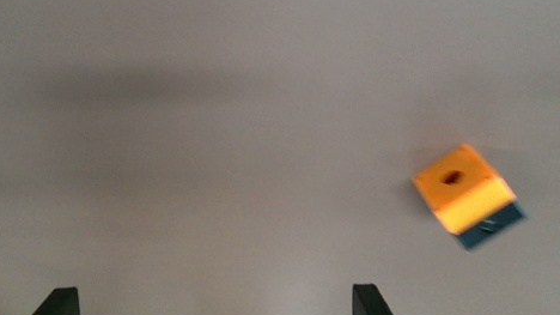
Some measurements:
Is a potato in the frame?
No.
quick check: the orange cube located at (464, 194) left or right of the tool tip
Reply in plain English.
The answer is right.
